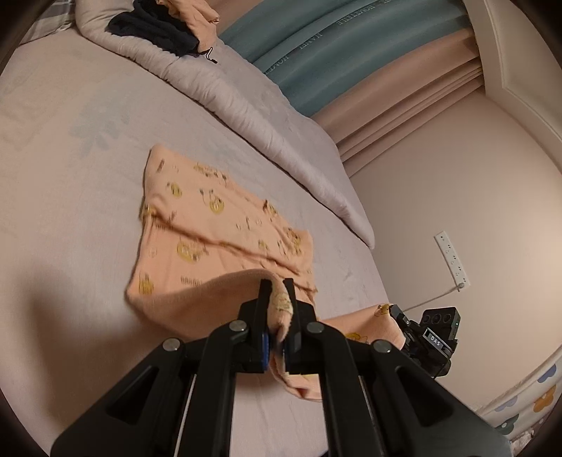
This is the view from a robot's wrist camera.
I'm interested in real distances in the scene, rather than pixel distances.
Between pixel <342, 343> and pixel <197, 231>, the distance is 9.5 inches.
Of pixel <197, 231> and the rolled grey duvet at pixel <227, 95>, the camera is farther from the rolled grey duvet at pixel <227, 95>.
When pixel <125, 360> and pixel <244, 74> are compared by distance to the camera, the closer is pixel <125, 360>.
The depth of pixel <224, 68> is 23.9 inches.
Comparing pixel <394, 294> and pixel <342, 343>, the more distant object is pixel <394, 294>.
